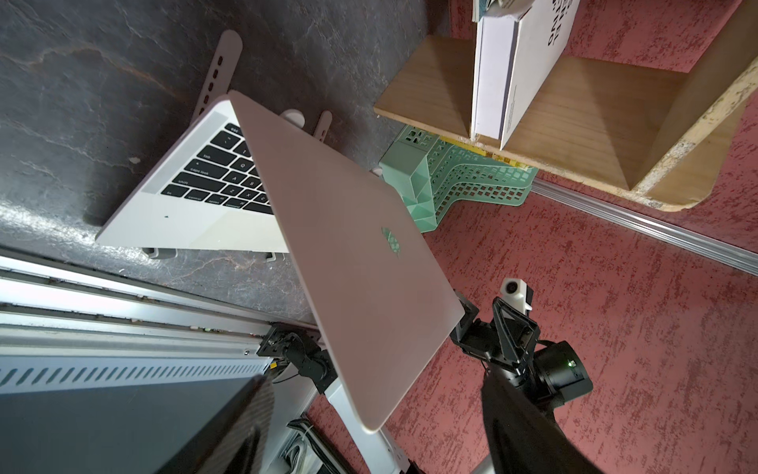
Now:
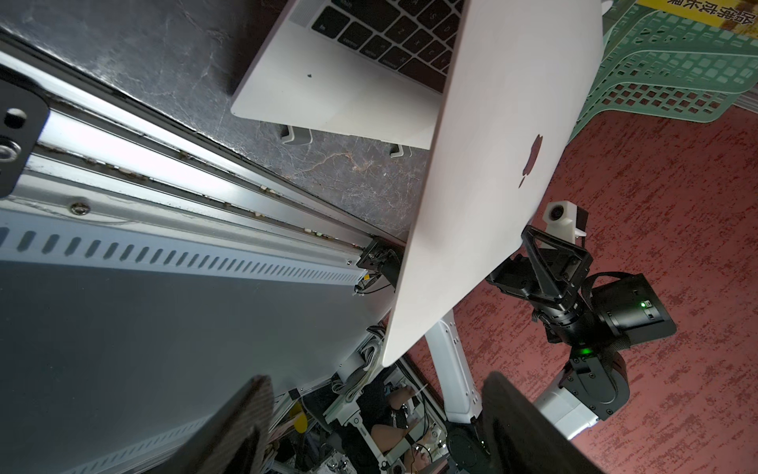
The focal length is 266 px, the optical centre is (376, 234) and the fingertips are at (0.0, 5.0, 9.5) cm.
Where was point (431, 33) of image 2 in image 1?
[256, 190]
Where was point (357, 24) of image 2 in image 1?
[196, 190]
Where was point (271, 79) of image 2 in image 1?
[132, 221]
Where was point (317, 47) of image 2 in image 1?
[168, 202]
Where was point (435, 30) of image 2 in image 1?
[258, 188]
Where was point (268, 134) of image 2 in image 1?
[138, 254]
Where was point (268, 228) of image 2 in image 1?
[146, 331]
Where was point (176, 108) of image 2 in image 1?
[48, 246]
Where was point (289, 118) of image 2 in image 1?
[155, 243]
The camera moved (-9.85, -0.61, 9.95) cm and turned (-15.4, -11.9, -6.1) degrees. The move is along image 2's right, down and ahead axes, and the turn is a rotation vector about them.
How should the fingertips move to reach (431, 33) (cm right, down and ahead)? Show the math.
In image 1: (256, 190)
Lens distortion: small
Corrected for the turn = (256, 190) rotated by (15.4, 11.9, 6.1) degrees = (319, 107)
Shift in x = 319 - 431 = -112 px
Pixels from centre = 319 - 376 = -57 px
Depth = (focal length × move right - pixels from centre × move ahead) / shift = (266 × (-9.85) - (-57) × 9.95) / (-112) = (-2620.1 - (-567.15)) / (-112) = -2052.95 / (-112) = 18.3 cm
Right of the camera ≈ 3.8 cm
Down from the camera ≈ -13.0 cm
From the fingertips = (right, down, depth) - fingertips = (3.8, -13.0, 18.3) - (0.0, 5.0, 9.5) = (3.8, -18.0, 8.8) cm
Would closing now pinch that exact spot? no
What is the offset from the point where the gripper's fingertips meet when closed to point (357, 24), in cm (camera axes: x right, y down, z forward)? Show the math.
In image 1: (196, 190)
Lens distortion: small
Corrected for the turn = (196, 190) rotated by (15.4, 11.9, 6.1) degrees = (265, 104)
Shift in x = 265 - 357 = -92 px
Pixels from centre = 265 - 376 = -111 px
Depth = (focal length × move right - pixels from centre × move ahead) / shift = (266 × (-9.85) - (-111) × 9.95) / (-92) = (-2620.1 - (-1104.45)) / (-92) = -1515.65 / (-92) = 16.5 cm
Right of the camera ≈ -1.2 cm
Down from the camera ≈ -12.2 cm
From the fingertips = (right, down, depth) - fingertips = (-1.2, -12.2, 16.5) - (0.0, 5.0, 9.5) = (-1.2, -17.2, 7.0) cm
Would closing now pinch that exact spot? no
